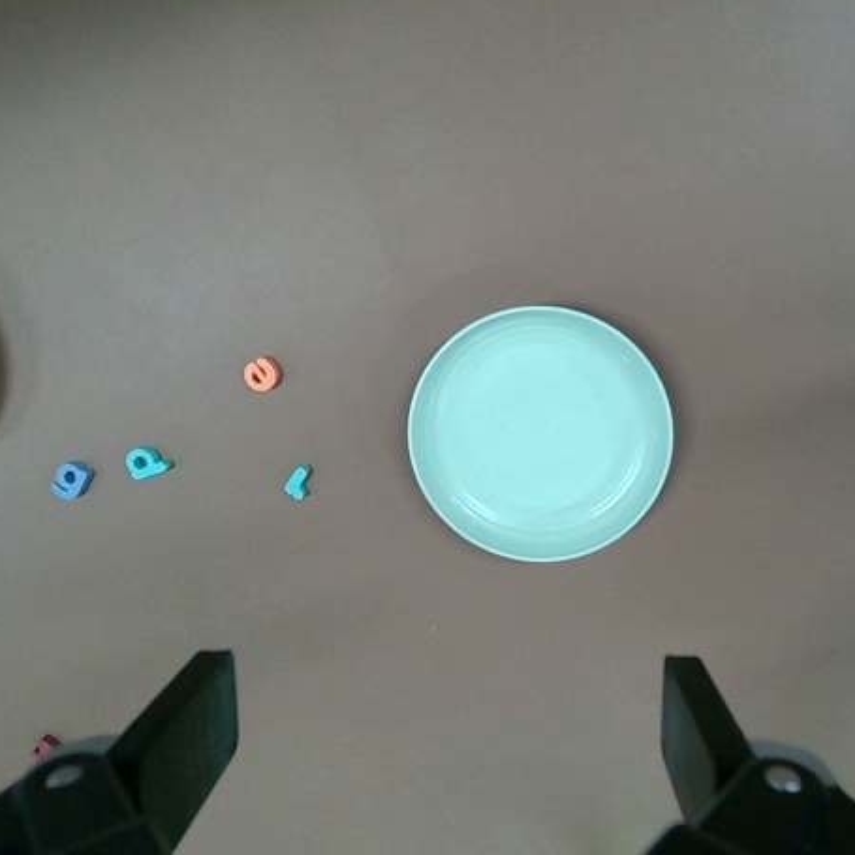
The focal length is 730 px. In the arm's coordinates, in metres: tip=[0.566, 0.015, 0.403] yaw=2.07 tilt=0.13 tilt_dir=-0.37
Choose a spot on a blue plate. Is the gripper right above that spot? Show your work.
Blue plate: at (540, 418)
Where the gripper would land: (536, 381)
Offset right in the picture ~ 0.003 m
Offset up in the picture ~ -0.029 m
Picture right, in the arm's axes = (cos(yaw), sin(yaw)) = (cos(2.07), sin(2.07)) = (-0.479, 0.878)
Picture up, in the arm's axes = (-sin(yaw), cos(yaw)) = (-0.878, -0.479)
Move = offset right * picture right + offset up * picture up = 0.003 * (-0.479, 0.878) + (-0.029) * (-0.878, -0.479) = (0.024, 0.017) m
New position = tip + move = (0.566, 0.015) + (0.024, 0.017) = (0.590, 0.032) m
Distance to move = sqrt(0.024**2 + 0.017**2) = 0.029 m
Lined up (within 0.02 m)? 0.029 >= 0.02, so no
